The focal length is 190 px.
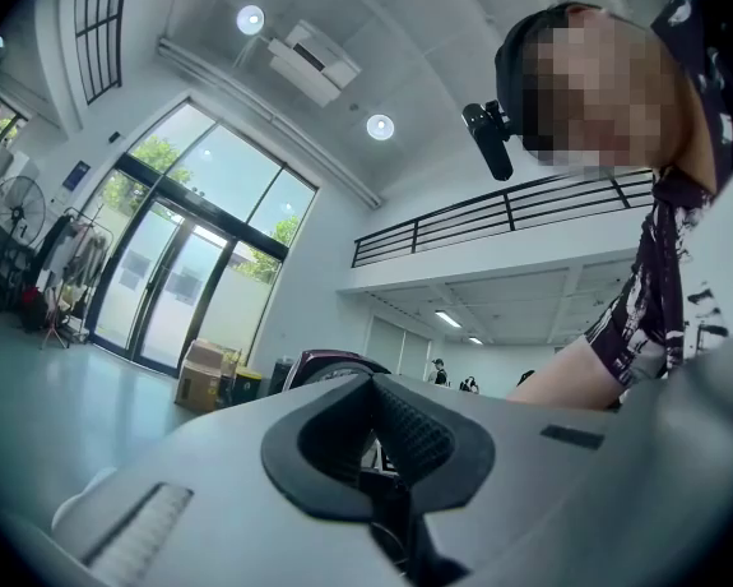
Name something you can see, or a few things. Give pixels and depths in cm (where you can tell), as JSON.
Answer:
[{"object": "cardboard box", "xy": [202, 374], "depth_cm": 177.5}, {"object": "railed balcony", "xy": [504, 209], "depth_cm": 216.1}, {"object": "standing fan", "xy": [17, 204]}]

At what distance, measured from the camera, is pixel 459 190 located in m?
2.84

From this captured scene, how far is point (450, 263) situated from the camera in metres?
2.31

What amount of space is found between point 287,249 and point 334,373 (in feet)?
11.40

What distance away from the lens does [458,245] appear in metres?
2.31

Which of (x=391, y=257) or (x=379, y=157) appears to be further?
(x=379, y=157)

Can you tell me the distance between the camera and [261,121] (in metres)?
2.66

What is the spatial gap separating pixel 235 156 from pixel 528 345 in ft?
27.96

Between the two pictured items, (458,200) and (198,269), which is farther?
(458,200)

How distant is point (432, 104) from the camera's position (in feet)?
8.80

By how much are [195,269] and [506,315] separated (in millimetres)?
5668

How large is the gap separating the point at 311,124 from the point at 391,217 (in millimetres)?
2810

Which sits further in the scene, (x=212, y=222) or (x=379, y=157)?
(x=379, y=157)

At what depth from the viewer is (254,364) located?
2.73 metres

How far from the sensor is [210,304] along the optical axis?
2499mm

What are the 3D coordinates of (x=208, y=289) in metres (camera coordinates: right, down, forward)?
(-2.425, -0.032, 2.478)

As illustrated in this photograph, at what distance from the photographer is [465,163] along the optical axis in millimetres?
2914

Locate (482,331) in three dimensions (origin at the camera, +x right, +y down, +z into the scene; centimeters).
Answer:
(306.3, 103.2, 466.2)
